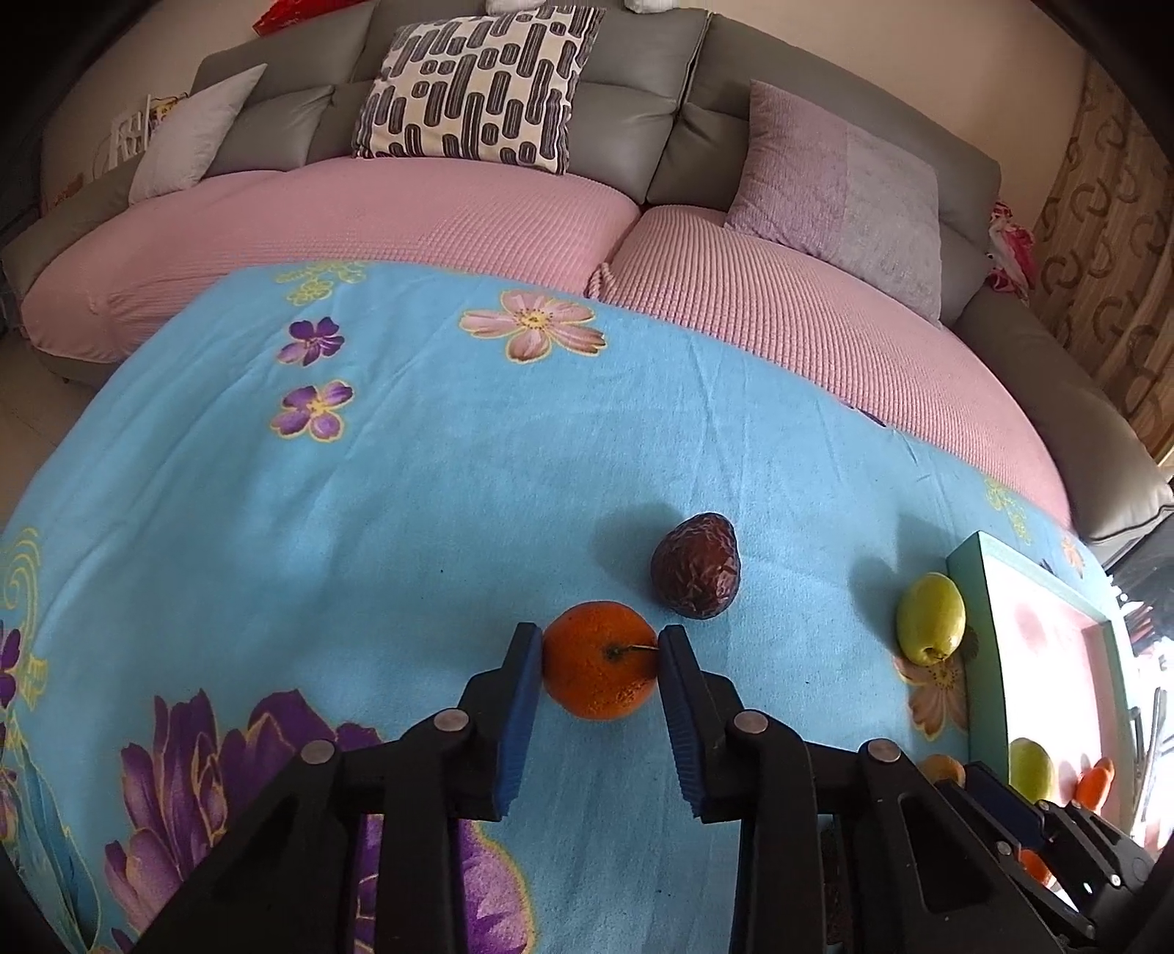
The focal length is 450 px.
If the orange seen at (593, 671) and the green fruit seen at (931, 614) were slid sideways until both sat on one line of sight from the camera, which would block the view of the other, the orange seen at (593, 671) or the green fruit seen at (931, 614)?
the orange

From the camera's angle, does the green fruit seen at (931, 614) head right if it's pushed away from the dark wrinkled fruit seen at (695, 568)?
yes

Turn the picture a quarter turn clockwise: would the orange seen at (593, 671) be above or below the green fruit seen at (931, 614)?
above

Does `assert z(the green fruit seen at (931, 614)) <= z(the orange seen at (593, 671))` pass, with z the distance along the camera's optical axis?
no

